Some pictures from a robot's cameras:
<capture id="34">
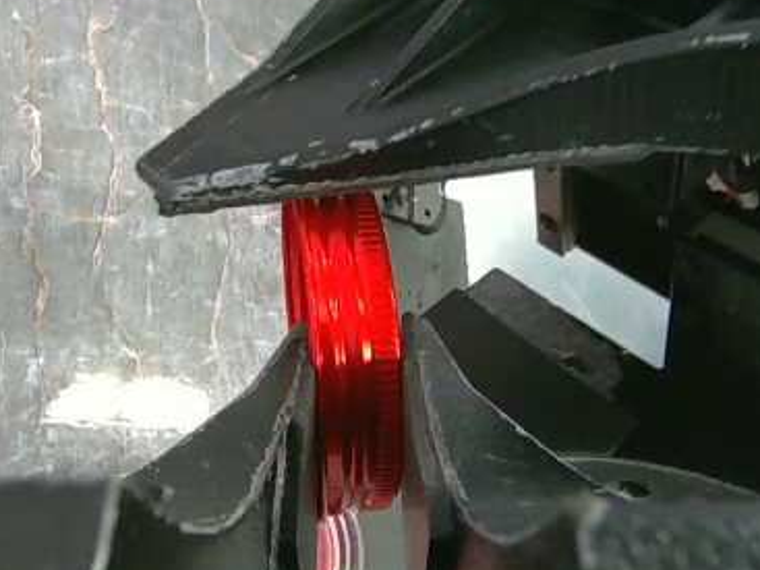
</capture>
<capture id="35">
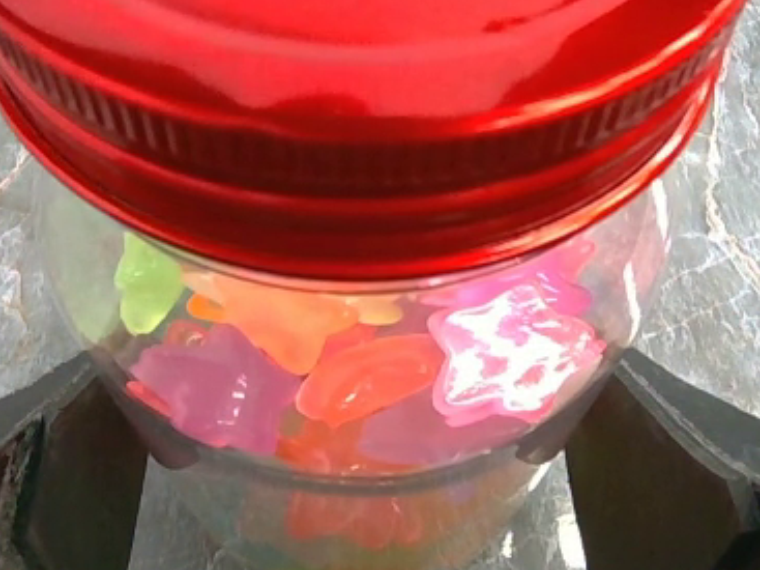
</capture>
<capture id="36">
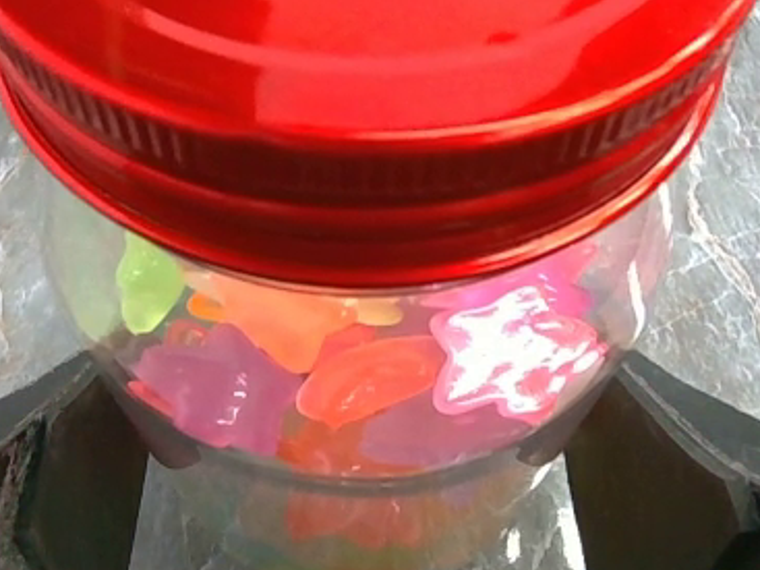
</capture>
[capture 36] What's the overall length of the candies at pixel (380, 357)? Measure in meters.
Roughly 0.013 m at its longest.
